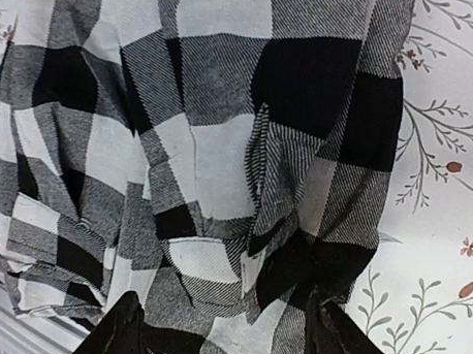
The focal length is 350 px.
Query: How far apart sideways are the gripper tips and the cloth @ column 201, row 86, and in what direction?
Result: Left 0.3 in.
Query: How much more must the gripper move forward for its fingers to be level with the cloth @ column 201, row 86?
Result: 3.0 in.
Query: In the wrist cam, what up/down offset separates the end effector's pointing axis from the cloth @ column 201, row 86?
Result: Up 1.6 in.
